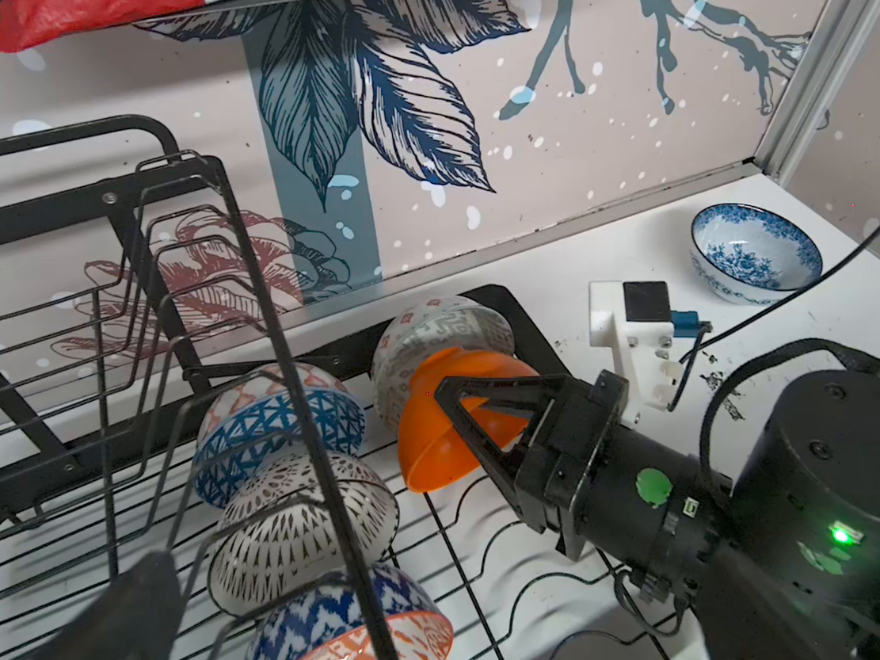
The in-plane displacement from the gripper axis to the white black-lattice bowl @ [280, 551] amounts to 9.1 cm to the left and 19.7 cm down.
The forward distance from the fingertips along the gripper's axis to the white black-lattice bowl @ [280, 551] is 15.1 cm.
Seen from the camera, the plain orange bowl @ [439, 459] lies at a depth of 35.4 cm.
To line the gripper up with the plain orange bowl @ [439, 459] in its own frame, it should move 0.4 cm to the right and 17.7 cm down.
